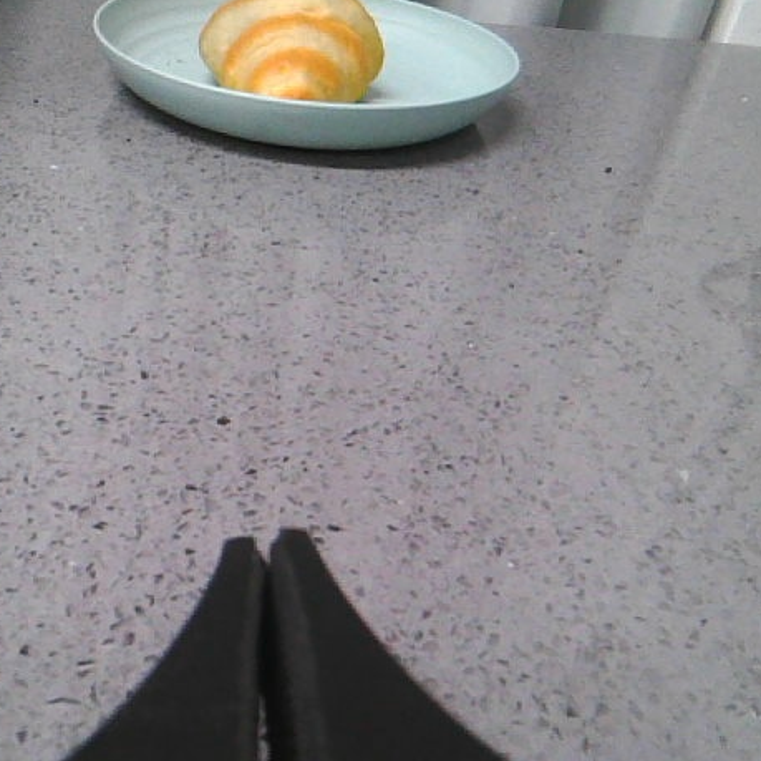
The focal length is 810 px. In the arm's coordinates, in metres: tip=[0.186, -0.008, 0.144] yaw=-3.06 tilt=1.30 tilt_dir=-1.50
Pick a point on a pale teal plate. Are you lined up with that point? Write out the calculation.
Pale teal plate: pixel (450, 68)
Spot straight below the gripper: (266, 748)
Error right in the image ~ 0.100 m
Error up in the image ~ 0.364 m
Image right, in the arm's axes = (cos(yaw), sin(yaw)) = (cos(-3.06), sin(-3.06)) = (-0.997, -0.082)
Image up, in the arm's axes = (-sin(yaw), cos(yaw)) = (0.082, -0.997)
Move = error right * image right + error up * image up = 0.100 * (-0.997, -0.082) + 0.364 * (0.082, -0.997) = (-0.070, -0.371) m
New position = tip + move = (0.186, -0.008) + (-0.070, -0.371) = (0.116, -0.379) m
Distance to move = sqrt((-0.070)**2 + (-0.371)**2) = 0.378 m
Lined up (within 0.02 m)? 0.378 >= 0.02, so no
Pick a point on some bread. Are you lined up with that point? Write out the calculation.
Bread: pixel (309, 47)
Spot straight below the gripper: (266, 748)
Error right in the image ~ 0.019 m
Error up in the image ~ 0.285 m
Image right, in the arm's axes = (cos(yaw), sin(yaw)) = (cos(-3.06), sin(-3.06)) = (-0.997, -0.082)
Image up, in the arm's axes = (-sin(yaw), cos(yaw)) = (0.082, -0.997)
Move = error right * image right + error up * image up = 0.019 * (-0.997, -0.082) + 0.285 * (0.082, -0.997) = (0.004, -0.286) m
New position = tip + move = (0.186, -0.008) + (0.004, -0.286) = (0.190, -0.294) m
Distance to move = sqrt(0.004**2 + (-0.286)**2) = 0.286 m
Lined up (within 0.02 m)? 0.286 >= 0.02, so no
